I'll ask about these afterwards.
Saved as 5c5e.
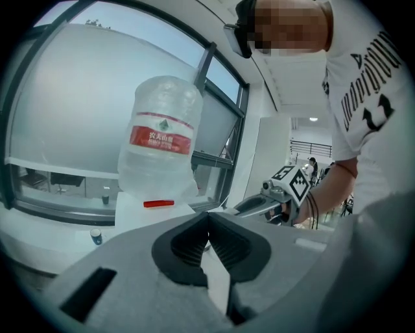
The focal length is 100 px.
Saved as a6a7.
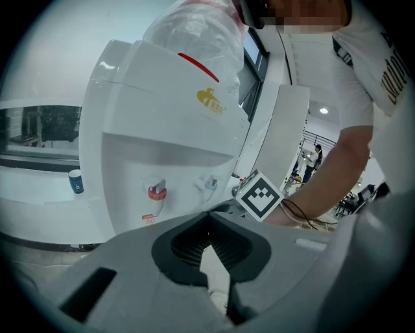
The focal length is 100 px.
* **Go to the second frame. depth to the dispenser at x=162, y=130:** 0.10 m.
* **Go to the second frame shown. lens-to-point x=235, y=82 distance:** 0.24 m.
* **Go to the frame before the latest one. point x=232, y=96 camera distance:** 1.36 m.
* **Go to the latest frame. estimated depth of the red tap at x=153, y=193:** 0.11 m.
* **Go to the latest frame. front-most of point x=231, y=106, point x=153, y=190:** Point x=153, y=190.
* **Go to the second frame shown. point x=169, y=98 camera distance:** 0.09 m.
